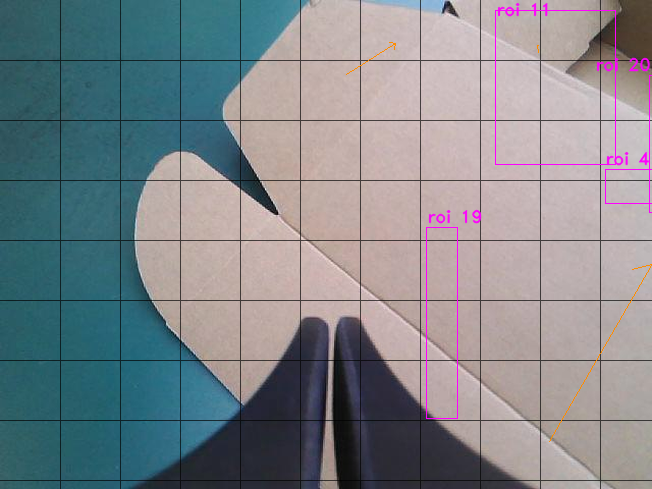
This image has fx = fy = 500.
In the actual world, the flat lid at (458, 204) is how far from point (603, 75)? 0.254 m
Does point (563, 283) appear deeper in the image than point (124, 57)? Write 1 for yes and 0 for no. 0
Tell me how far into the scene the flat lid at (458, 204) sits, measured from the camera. 0.301 m
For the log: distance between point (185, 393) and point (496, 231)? 0.204 m
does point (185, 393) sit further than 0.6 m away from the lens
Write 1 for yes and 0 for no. 0
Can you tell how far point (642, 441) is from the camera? 0.250 m
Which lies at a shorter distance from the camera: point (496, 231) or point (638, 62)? Point (496, 231)
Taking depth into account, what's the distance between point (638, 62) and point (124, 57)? 0.463 m
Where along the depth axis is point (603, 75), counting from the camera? 0.451 m
